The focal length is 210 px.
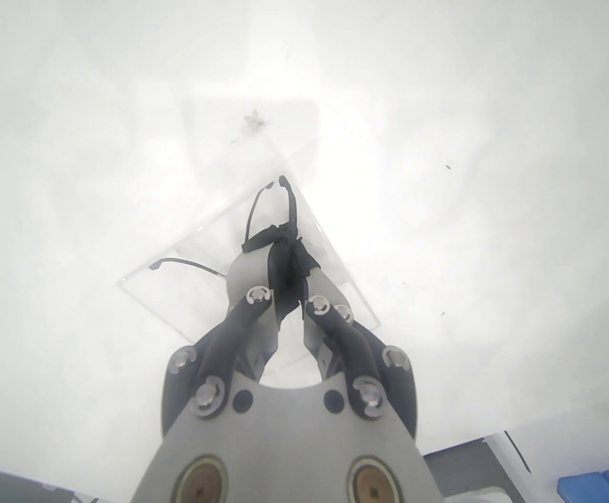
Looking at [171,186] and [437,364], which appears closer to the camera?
[171,186]

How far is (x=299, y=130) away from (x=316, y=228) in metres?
0.055

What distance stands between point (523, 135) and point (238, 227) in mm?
164

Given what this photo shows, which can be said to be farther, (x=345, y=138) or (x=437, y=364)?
(x=437, y=364)

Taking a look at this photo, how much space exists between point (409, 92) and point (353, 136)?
0.103 ft

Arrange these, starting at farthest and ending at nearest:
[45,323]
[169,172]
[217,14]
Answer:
[45,323], [169,172], [217,14]

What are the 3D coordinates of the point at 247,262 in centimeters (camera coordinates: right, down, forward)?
(-2.4, 0.6, 11.0)

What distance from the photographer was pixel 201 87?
0.330ft

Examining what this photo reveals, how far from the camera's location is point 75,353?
176mm

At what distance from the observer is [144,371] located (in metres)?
0.187

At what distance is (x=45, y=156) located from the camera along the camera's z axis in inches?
4.43

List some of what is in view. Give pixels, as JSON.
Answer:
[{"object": "clear plate", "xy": [162, 296]}]

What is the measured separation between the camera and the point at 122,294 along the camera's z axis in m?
0.151

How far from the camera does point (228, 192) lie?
0.400 feet

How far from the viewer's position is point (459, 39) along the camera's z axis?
0.311 ft

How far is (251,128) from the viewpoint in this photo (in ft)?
0.355

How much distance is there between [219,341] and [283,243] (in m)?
0.059

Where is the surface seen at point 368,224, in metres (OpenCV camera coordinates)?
(0.048, -0.016, 0.133)
